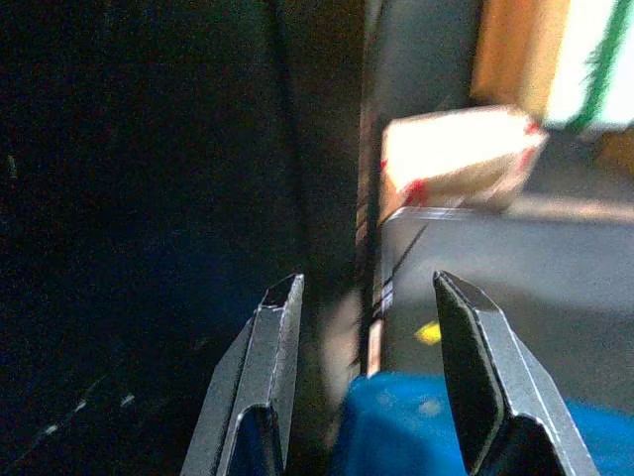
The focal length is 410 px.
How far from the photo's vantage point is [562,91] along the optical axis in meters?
0.264

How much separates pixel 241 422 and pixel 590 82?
298 millimetres

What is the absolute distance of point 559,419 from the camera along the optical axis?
65mm

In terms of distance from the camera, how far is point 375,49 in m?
0.343

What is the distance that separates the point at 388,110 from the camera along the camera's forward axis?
367 mm

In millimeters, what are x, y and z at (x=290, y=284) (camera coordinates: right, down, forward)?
(-9, 13, 105)

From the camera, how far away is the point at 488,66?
0.966 ft

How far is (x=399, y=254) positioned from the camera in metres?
0.495

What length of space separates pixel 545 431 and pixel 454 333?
0.105 feet

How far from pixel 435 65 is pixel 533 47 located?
4.24 inches

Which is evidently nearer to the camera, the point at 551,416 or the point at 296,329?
the point at 551,416

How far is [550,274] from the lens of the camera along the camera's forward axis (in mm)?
481

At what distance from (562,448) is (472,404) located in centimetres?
1.9

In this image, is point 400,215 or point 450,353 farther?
point 400,215

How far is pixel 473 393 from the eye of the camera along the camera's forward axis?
0.262ft

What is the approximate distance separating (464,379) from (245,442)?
4.7cm

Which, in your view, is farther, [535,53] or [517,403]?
[535,53]

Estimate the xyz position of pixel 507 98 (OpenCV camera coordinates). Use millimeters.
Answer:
(128, -95, 280)

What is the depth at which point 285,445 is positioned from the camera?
0.268ft

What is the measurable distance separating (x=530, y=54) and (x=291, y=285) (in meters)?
0.244

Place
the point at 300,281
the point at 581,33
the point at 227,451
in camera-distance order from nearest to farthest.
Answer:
the point at 227,451 → the point at 300,281 → the point at 581,33

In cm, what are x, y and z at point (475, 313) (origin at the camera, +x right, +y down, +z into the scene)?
(3.2, 1.7, 8.4)

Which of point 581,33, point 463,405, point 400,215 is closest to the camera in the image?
point 463,405
